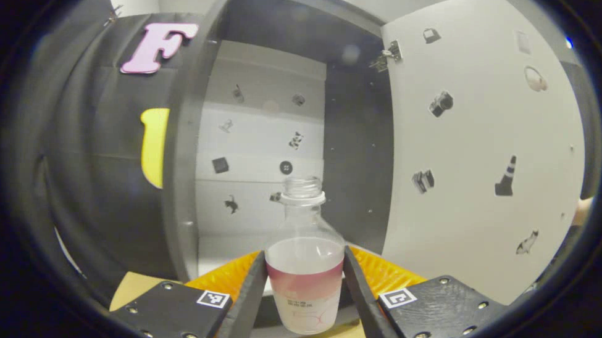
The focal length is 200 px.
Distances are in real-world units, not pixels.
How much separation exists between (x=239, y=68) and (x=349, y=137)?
385mm

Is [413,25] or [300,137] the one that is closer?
[413,25]

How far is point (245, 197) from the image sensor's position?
497mm

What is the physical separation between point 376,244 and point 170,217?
0.406 meters

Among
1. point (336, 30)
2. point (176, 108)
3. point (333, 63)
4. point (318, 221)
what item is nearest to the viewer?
point (318, 221)

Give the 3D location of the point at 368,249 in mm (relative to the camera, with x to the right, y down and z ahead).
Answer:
(158, 224, 419)

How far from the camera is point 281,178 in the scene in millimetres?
540

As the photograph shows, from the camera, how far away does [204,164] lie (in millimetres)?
448

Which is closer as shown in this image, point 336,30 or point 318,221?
point 318,221

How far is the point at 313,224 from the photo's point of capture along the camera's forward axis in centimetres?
13.1

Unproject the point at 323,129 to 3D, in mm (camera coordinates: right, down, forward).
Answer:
(70, -139, 603)

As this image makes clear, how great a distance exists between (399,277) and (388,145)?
1.119ft

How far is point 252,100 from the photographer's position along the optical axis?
1.653 feet

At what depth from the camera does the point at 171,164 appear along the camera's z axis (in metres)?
0.166

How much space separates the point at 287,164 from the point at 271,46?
1.362 feet

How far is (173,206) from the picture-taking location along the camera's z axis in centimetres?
16.7

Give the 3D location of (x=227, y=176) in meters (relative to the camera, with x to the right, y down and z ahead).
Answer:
(-0.186, 0.023, 0.475)

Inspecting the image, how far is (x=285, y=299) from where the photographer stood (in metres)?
0.124

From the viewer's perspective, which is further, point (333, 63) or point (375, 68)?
point (333, 63)

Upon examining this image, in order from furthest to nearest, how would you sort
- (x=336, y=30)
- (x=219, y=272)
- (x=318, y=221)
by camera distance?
(x=336, y=30) > (x=318, y=221) > (x=219, y=272)

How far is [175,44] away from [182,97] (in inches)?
29.95

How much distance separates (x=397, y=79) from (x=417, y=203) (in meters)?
0.288

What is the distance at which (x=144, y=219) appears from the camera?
493mm
